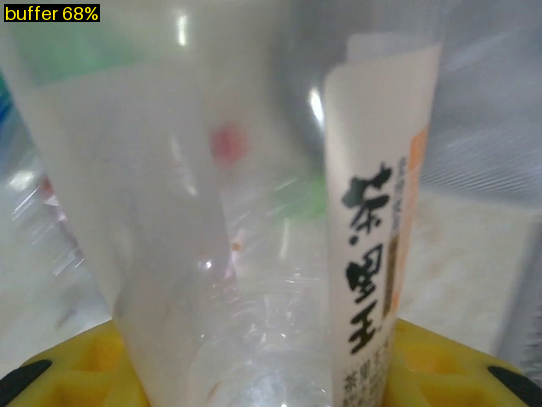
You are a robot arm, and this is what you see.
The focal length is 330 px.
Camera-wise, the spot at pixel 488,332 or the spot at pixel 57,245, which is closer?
spot at pixel 57,245
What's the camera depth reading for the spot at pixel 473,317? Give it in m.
0.618
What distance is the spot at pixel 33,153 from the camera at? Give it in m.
0.248
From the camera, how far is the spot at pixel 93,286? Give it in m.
0.280
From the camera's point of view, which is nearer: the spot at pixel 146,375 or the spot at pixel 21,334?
spot at pixel 146,375
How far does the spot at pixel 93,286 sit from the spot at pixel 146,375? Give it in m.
0.255
